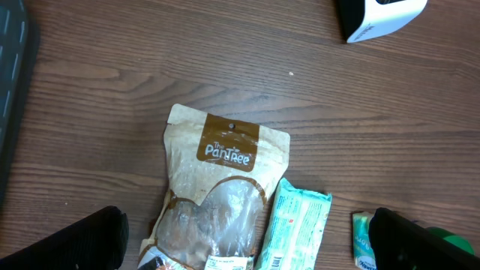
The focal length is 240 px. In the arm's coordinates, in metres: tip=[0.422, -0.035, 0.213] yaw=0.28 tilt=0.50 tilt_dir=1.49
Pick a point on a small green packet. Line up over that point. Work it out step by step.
Small green packet: at (364, 256)
Going straight down, the gripper lands at: (208, 166)
Offset right in the picture ≈ 0.208 m
Offset up in the picture ≈ -0.125 m
Picture right, in the arm's axes = (cos(yaw), sin(yaw)) = (cos(0.28), sin(0.28)) = (0.961, 0.276)
Picture up, in the arm's axes = (-sin(yaw), cos(yaw)) = (-0.276, 0.961)
Move = offset right × picture right + offset up × picture up = 0.208 × (0.961, 0.276) + (-0.125) × (-0.276, 0.961) = (0.234, -0.063) m
Target = tip + move = (0.422, -0.035) + (0.234, -0.063) = (0.656, -0.098) m
Distance to move = √(0.234² + (-0.063)²) = 0.242 m
Lined up already (within 0.02 m)? 0.242 ≥ 0.02, so no
